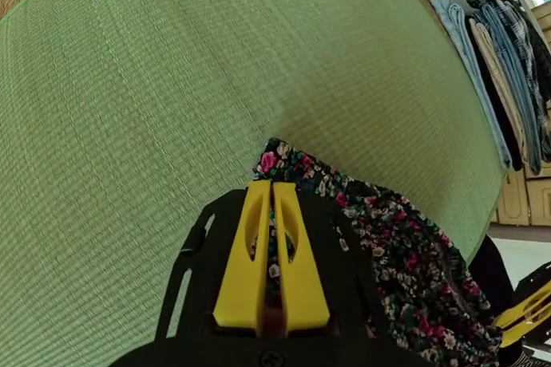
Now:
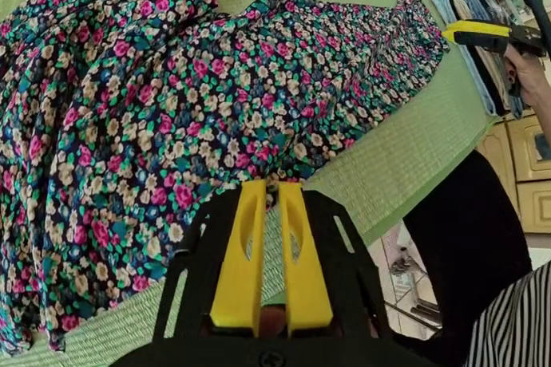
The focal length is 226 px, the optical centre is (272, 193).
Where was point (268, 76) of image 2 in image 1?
hidden
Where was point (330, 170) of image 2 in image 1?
out of view
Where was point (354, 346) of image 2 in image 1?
on the gripper
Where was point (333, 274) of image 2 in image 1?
on the gripper
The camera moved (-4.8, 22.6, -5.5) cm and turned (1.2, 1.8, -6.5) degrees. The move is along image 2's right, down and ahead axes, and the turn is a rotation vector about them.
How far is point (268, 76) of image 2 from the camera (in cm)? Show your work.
Same point in image 1: hidden, so can't triangulate
Depth by eye ≈ 23.2 cm
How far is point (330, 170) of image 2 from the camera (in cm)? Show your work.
Same point in image 1: out of view, so can't triangulate
Depth by eye ≈ 24.3 cm
